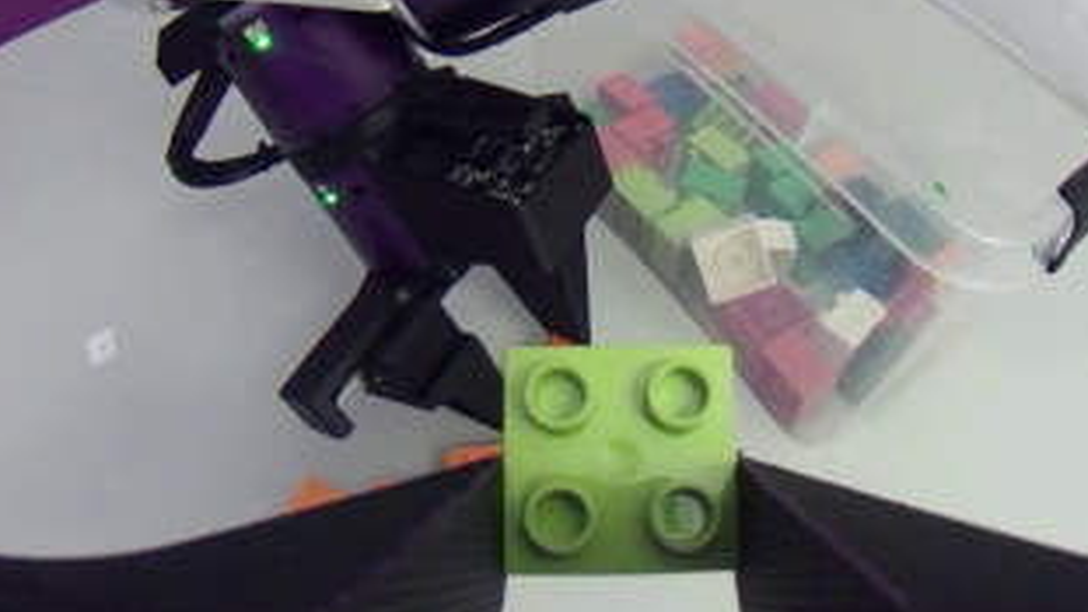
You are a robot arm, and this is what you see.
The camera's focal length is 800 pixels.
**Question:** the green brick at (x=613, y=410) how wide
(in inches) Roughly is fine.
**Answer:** 1in

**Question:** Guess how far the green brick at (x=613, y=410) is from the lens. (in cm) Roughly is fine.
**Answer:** 10cm

